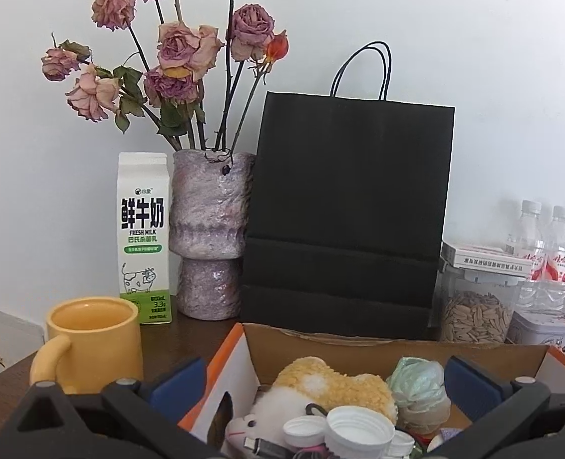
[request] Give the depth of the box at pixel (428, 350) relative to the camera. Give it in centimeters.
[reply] Roughly 31.8 cm from the viewpoint.
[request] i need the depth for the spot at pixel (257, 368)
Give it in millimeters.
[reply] Looks like 343 mm.
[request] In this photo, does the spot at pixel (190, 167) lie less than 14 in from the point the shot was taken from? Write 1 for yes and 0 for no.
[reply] 0
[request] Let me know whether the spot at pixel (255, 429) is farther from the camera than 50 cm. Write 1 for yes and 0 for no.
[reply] 0
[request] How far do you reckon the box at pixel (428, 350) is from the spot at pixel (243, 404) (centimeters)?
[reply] That's roughly 17.8 cm.
